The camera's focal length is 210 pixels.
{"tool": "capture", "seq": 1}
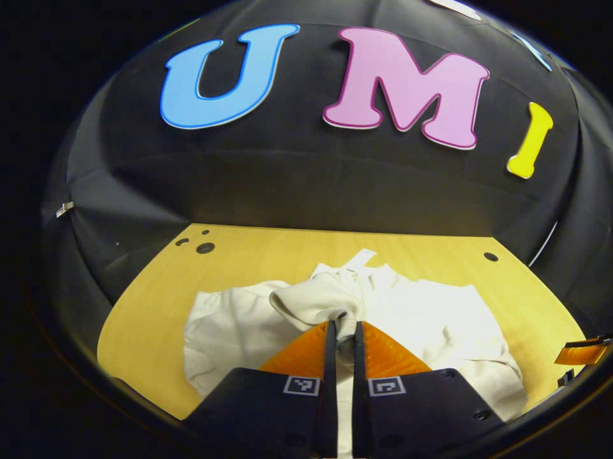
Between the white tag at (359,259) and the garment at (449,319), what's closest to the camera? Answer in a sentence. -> Comparing the white tag at (359,259) and the garment at (449,319), the smaller distance from the camera belongs to the garment.
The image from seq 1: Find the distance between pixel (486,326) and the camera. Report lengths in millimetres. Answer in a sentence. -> Along the camera's viewing axis, pixel (486,326) is 221 mm out.
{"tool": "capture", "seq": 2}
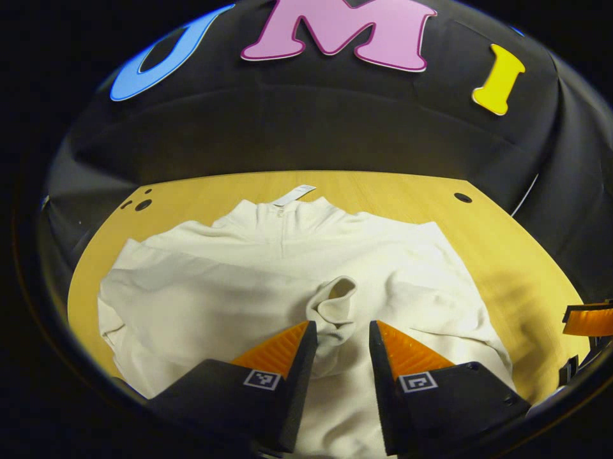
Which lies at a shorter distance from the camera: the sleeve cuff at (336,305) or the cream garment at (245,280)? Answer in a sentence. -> Between the cream garment at (245,280) and the sleeve cuff at (336,305), the nearer to the camera turns out to be the sleeve cuff.
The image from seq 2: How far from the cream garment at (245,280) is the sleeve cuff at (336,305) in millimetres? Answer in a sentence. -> The segment joining the sleeve cuff at (336,305) and the cream garment at (245,280) has a length of 114 mm.
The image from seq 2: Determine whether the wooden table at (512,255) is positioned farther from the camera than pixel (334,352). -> yes
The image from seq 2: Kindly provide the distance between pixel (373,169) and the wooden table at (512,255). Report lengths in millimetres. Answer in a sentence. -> The direct distance between pixel (373,169) and the wooden table at (512,255) works out to 406 mm.
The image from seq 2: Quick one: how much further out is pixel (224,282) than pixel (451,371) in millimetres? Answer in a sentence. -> The distance from the camera to pixel (224,282) minus the distance to pixel (451,371) comes out to 169 mm.
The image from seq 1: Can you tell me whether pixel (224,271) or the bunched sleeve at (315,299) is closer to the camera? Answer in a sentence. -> Depth-wise, of pixel (224,271) and the bunched sleeve at (315,299), the nearer is the bunched sleeve at (315,299).
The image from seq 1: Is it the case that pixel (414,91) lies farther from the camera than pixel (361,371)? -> yes
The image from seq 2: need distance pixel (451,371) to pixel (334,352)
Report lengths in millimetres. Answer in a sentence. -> distance from pixel (451,371) to pixel (334,352) is roughly 109 mm
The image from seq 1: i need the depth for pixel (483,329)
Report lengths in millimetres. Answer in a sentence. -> Pixel (483,329) appears at a camera distance of 216 mm.
